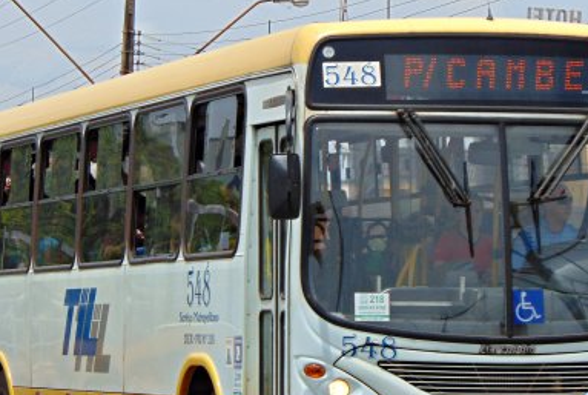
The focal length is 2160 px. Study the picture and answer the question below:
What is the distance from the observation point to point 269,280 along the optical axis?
13161mm

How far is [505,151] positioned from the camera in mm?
12764

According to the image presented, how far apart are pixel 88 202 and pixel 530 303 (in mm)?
5332

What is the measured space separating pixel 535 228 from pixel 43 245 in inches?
255

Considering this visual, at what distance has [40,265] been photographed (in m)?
18.2

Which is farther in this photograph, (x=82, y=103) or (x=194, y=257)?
(x=82, y=103)

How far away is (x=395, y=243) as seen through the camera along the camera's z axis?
1255 centimetres

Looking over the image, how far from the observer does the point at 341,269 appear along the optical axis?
12554 mm

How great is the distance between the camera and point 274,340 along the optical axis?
1299 cm

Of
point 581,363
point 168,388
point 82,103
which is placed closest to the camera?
point 581,363

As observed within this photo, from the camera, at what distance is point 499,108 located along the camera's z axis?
506 inches

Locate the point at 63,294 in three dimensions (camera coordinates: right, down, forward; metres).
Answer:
(-1.86, 0.78, 17.48)

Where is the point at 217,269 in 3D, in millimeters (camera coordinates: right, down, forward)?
(-499, 469, 14041)

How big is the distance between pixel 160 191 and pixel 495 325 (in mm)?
3613

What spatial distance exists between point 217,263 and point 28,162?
5.14 metres

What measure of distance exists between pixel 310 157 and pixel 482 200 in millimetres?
1042

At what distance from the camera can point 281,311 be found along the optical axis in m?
12.9

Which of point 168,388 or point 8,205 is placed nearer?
point 168,388

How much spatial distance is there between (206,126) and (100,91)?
8.75 feet

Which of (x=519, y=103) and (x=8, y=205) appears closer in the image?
(x=519, y=103)

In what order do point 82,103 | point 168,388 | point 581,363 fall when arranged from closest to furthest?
point 581,363
point 168,388
point 82,103

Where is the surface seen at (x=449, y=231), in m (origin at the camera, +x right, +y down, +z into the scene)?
(0.90, 0.20, 12.57)

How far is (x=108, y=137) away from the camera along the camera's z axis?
54.7 ft
